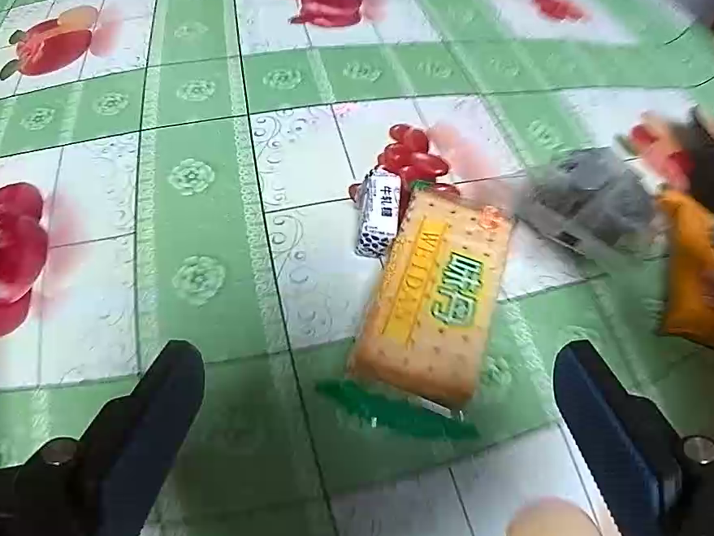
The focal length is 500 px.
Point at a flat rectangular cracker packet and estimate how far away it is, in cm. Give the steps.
Pixel: (433, 304)
Opposite edges: (379, 275), (493, 317)
Size in the image = sqrt((493 - 379)**2 + (317 - 275)**2) = 121 px
True size ~ 4.8 cm
Depth = focal length * true size / size in the image = 500 * 4.8 / 121 = 19.8 cm
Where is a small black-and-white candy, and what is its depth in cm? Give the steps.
Pixel: (382, 213)
Opposite edges: (374, 257), (381, 168)
Size in the image = sqrt((381 - 374)**2 + (257 - 168)**2) = 89 px
True size ~ 3.9 cm
Depth = focal length * true size / size in the image = 500 * 3.9 / 89 = 21.9 cm
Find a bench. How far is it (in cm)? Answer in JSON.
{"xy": [238, 148], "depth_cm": 25.0}
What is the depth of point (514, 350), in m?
0.200
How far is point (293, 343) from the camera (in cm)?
19.1
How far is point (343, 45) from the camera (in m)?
0.321
